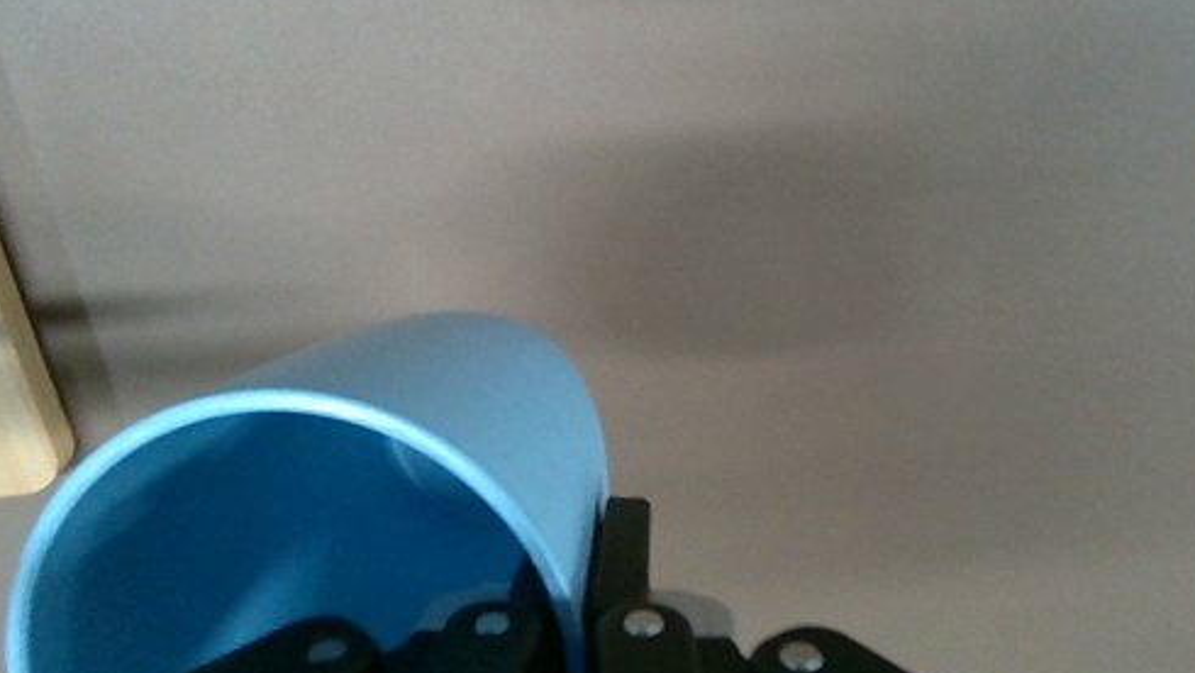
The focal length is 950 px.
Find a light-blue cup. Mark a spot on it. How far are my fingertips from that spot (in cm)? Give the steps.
Where the fingertips would meet: pixel (592, 589), depth ≈ 16.4 cm
Light-blue cup: pixel (386, 471), depth ≈ 21.2 cm
Ahead = object depth - fingertip depth = 21.2 - 16.4 = 4.8 cm
Right of the fingertips ≈ -4.9 cm
Down from the fingertips ≈ -0.8 cm
Total distance = √(ahead² + right² + down²) = √(4.8² + (-4.9)² + (-0.8)²) = 6.9 cm
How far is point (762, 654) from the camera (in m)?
0.112
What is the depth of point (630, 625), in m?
0.118
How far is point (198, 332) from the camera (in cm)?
32.0
